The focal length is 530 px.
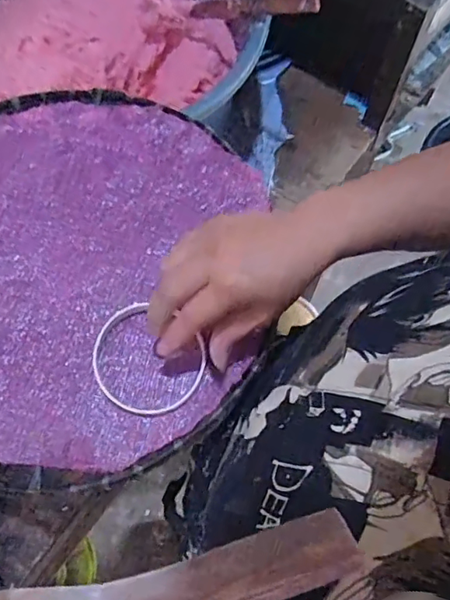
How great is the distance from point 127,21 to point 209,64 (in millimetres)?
110

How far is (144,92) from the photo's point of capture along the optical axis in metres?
0.725

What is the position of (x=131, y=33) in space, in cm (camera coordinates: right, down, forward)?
(-11.5, -32.1, 69.5)

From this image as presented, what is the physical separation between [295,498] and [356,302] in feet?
0.439

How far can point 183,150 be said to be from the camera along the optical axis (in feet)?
1.635

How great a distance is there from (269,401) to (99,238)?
22.2 centimetres

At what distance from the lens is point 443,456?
0.234 metres

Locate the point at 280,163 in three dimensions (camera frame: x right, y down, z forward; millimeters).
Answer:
(76, -182, 755)

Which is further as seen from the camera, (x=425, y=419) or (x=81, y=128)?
(x=81, y=128)

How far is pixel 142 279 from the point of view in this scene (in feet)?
1.489

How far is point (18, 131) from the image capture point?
51.2cm

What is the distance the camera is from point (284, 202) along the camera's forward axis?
74.1 cm

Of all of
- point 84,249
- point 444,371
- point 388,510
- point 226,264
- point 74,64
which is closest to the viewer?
point 388,510

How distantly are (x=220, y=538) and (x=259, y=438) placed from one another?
0.211 ft

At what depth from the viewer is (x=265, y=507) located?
0.925ft

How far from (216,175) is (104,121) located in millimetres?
120

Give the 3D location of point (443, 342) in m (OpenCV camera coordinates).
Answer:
(0.111, 0.022, 0.272)

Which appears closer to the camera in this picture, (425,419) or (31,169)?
(425,419)

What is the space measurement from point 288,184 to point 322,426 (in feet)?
1.636

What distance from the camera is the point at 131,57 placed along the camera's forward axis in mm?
704

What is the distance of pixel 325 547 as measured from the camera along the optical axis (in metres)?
0.173

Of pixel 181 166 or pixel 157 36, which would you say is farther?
pixel 157 36

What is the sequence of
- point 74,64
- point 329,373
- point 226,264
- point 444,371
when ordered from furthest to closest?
point 74,64 > point 226,264 > point 329,373 > point 444,371
